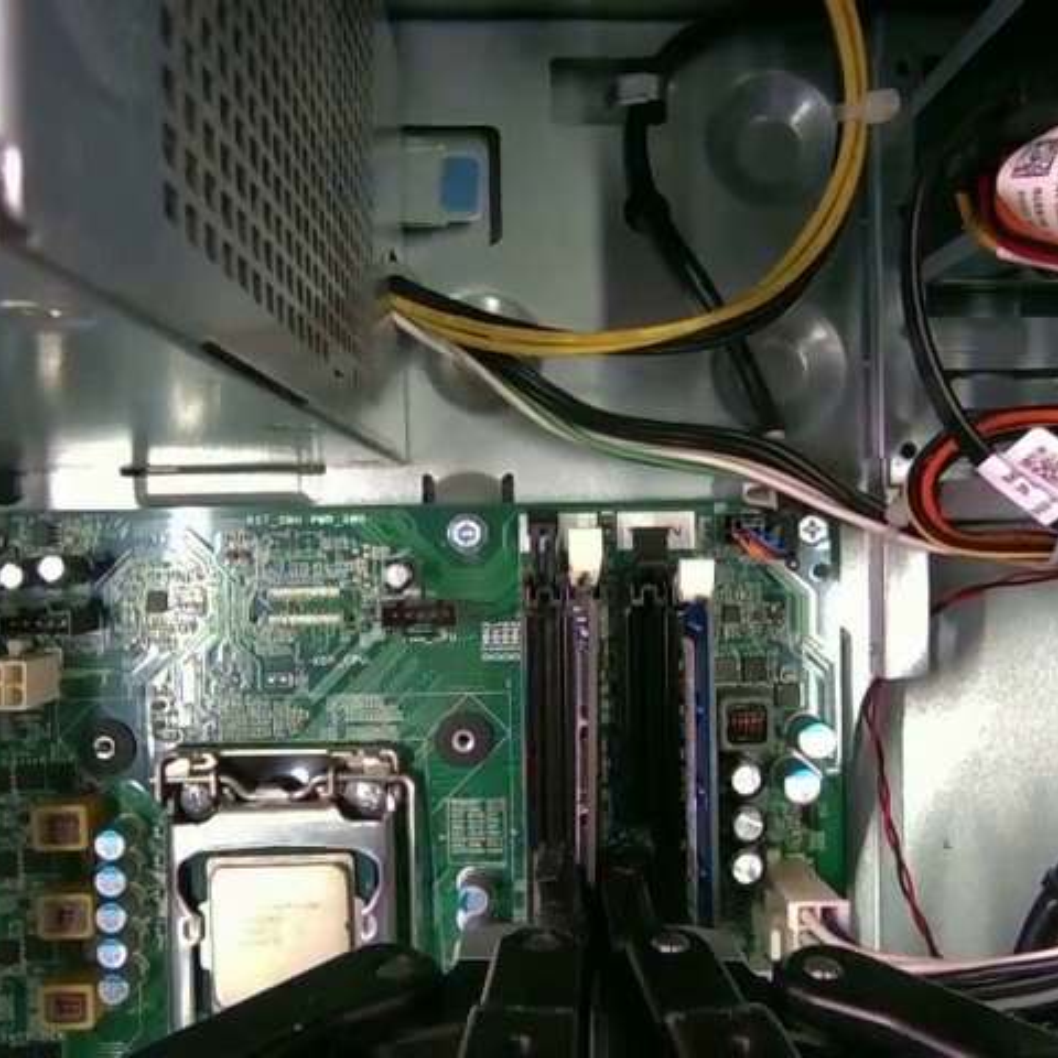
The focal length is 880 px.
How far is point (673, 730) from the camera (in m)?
0.17
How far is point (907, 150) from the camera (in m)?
0.19
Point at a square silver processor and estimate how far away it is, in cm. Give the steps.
Pixel: (281, 913)
Endpoints: (207, 932), (354, 927)
Size in the image = √((354 - 207)² + (932 - 927)²) = 147 px
Actual size ≈ 3.0 cm
Depth = focal length × actual size / size in the image = 880 × 3.0 / 147 = 18.0 cm
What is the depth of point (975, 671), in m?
0.20
